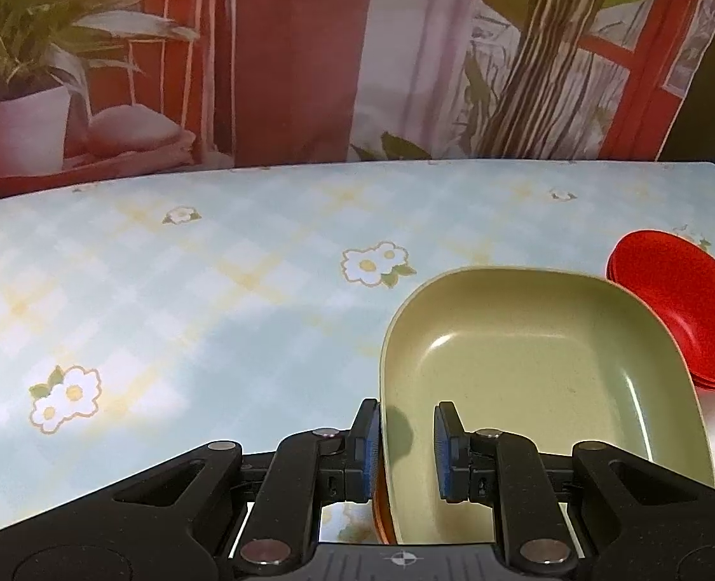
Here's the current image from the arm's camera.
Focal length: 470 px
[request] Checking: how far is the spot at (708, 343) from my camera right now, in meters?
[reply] 0.236 m.
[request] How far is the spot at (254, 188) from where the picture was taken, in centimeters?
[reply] 33.5 cm.
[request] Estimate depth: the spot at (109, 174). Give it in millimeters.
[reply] Maybe 387 mm.
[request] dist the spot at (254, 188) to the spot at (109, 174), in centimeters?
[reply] That's roughly 16.5 cm.
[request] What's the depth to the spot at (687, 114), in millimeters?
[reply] I'd estimate 443 mm.
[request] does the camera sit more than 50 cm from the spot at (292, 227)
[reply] No
